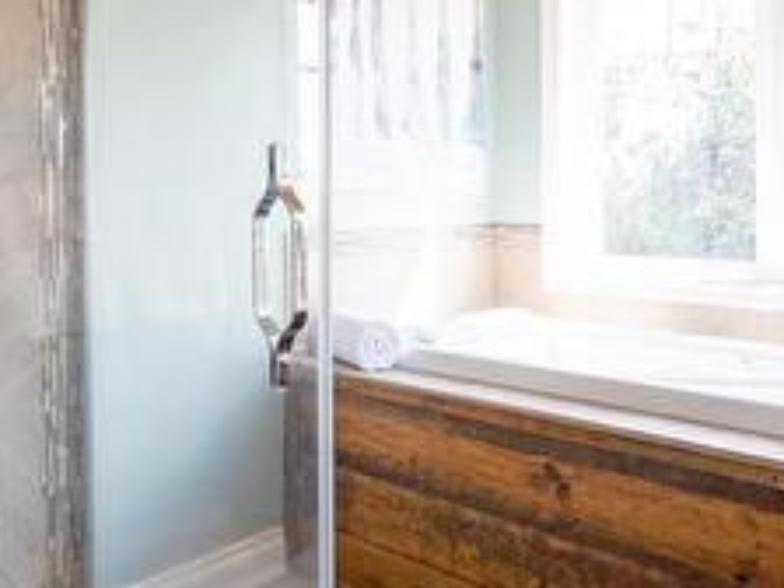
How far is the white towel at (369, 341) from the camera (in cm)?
199.3
